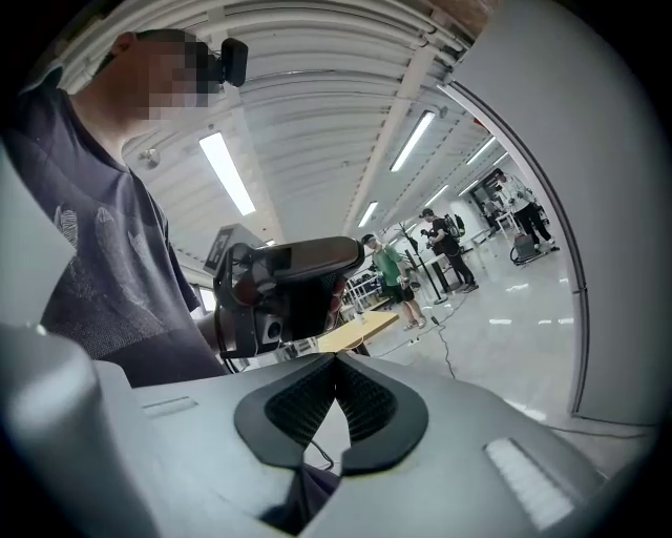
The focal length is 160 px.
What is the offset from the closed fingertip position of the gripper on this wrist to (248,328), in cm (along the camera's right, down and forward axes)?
(-8.6, 0.8, 4.4)

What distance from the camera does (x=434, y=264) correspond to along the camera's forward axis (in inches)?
122.97

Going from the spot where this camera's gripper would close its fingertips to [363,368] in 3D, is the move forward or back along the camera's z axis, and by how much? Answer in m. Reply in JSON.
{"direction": "back", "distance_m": 0.025}

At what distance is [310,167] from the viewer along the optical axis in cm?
214.2

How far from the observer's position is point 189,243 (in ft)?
7.067

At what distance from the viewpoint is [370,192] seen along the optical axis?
341.3cm

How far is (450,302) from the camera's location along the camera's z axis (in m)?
2.389

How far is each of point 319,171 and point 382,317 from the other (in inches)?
92.27

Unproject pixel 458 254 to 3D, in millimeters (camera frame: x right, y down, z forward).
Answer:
(2213, -285, 2461)

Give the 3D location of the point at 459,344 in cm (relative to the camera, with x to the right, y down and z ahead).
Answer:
(124.5, 74.5, 128.4)

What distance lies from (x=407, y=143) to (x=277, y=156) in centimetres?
183.9

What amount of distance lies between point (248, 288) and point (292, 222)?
3.369 meters

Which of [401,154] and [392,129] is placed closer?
[392,129]

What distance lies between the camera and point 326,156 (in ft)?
6.724

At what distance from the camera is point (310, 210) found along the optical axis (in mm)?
3151

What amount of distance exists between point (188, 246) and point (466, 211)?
23.255 feet

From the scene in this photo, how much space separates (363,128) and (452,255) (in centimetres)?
252.9

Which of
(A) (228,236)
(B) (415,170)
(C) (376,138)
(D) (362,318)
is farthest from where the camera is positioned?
(B) (415,170)

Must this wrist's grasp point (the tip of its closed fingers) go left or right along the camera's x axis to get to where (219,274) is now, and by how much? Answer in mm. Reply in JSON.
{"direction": "left", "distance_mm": 123}

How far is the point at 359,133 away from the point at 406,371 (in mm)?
2733

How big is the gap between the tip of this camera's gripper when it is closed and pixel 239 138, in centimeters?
195.8

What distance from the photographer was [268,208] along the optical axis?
2.290 m

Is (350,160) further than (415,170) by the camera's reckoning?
No

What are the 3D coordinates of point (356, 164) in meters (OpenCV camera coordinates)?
(0.353, -1.854, 2.464)

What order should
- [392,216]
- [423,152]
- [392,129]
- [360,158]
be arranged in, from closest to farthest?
[392,129] → [360,158] → [423,152] → [392,216]

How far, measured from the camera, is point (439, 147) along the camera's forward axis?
8.799 ft
